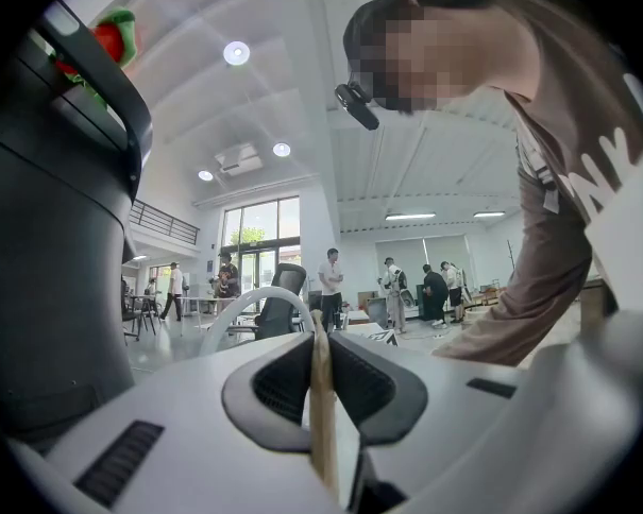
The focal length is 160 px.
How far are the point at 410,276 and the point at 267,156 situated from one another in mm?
6415

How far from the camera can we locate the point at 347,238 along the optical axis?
5198 millimetres

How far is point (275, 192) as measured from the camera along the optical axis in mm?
5936

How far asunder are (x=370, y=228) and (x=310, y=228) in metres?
1.997

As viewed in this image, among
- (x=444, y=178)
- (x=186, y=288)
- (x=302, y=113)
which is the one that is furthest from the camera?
(x=186, y=288)

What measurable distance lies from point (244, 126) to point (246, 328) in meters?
6.184

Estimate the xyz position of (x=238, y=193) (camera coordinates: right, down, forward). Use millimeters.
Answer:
(-3362, -2585, 5817)

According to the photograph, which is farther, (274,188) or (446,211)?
(274,188)

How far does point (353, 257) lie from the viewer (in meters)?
5.053

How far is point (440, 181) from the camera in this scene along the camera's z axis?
2.560 m

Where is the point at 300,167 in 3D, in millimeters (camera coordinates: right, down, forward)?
(-771, -3327, 5428)

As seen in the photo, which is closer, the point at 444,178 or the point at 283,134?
the point at 444,178

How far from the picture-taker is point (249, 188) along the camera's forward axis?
558.2 centimetres

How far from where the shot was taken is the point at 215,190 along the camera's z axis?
5917 mm

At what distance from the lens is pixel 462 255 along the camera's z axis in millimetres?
4642

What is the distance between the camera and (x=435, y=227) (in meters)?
4.854

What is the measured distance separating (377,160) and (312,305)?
379.0 centimetres

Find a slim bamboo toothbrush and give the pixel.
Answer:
(323, 411)
